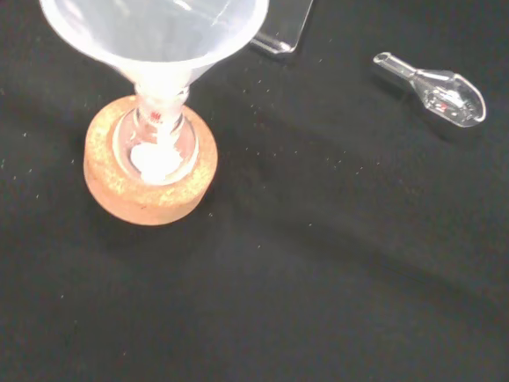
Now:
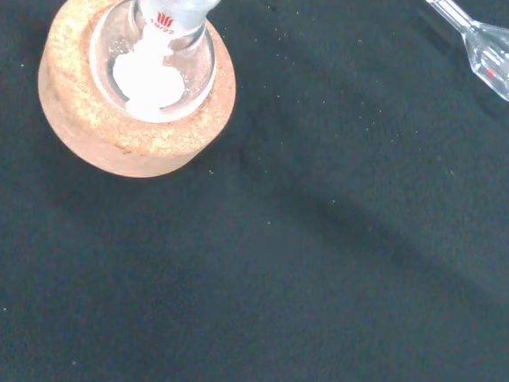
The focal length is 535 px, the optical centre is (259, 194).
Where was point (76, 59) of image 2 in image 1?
[104, 152]
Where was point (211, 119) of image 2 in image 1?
[200, 177]
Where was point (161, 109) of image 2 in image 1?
[166, 176]
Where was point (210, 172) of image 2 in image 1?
[210, 215]
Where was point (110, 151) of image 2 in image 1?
[133, 208]
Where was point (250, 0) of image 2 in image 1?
[230, 88]
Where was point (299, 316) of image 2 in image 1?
[289, 313]
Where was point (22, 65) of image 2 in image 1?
[72, 161]
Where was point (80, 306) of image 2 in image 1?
[125, 316]
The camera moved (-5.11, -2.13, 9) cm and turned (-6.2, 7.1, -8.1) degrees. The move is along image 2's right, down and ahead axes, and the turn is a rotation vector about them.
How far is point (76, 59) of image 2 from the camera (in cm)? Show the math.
Match in image 1: (104, 152)
Lens distortion: small
Without the rotation = (104, 152) rotated by (6.2, -7.1, 8.1) degrees = (38, 62)
Shift in x = 38 − 76 = -38 px
Pixels from centre = 38 − 259 = -221 px
Depth = (focal length × move right − pixels from centre × move ahead) ÷ shift = (535 × (-5.11) − (-221) × 9) ÷ (-38) = (-2733.85 − (-1989)) ÷ (-38) = -744.85 ÷ (-38) = 19.6 cm
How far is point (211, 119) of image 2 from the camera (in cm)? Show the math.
Match in image 1: (200, 177)
Lens distortion: small
Without the rotation = (200, 177) rotated by (6.2, -7.1, 8.1) degrees = (138, 105)
Shift in x = 138 − 211 = -73 px
Pixels from centre = 138 − 259 = -121 px
Depth = (focal length × move right − pixels from centre × move ahead) ÷ shift = (535 × (-5.11) − (-121) × 9) ÷ (-73) = (-2733.85 − (-1089)) ÷ (-73) = -1644.85 ÷ (-73) = 22.5 cm
